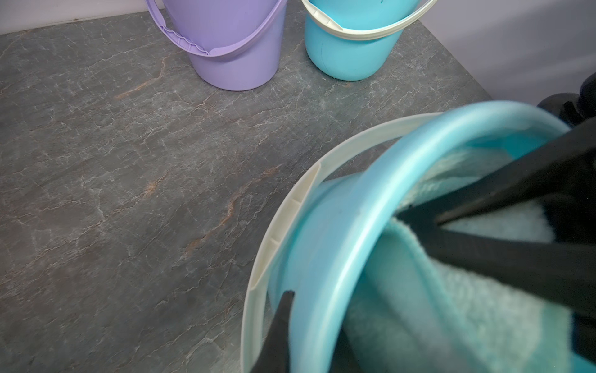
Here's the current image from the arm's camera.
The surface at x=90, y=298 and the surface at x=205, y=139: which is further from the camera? Comparing how far the surface at x=90, y=298 and the surface at x=205, y=139 are from the camera, the farther is the surface at x=205, y=139.
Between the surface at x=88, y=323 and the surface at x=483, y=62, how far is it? Taking depth into account, the surface at x=483, y=62 and the surface at x=88, y=323 are 81.7 centimetres apart.
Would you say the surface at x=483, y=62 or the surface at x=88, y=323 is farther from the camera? Out of the surface at x=483, y=62 and the surface at x=88, y=323, the one further from the camera is the surface at x=483, y=62.
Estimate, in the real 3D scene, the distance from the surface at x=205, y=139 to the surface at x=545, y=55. Measured in 3D, the distance from the surface at x=205, y=139 to the surface at x=545, y=55 is 67.2 centimetres.
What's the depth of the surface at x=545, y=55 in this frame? Relative to the camera, the surface at x=545, y=55 sits at a depth of 41.9 centimetres.
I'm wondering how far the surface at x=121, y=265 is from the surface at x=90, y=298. Straight-line distance, the surface at x=90, y=298 to the surface at x=121, y=265: 4.0 centimetres.
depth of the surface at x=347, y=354 Relative to the camera, the surface at x=347, y=354 sits at a depth of 6.4 centimetres.
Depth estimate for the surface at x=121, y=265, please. The surface at x=121, y=265 has a depth from the camera of 25.2 centimetres.
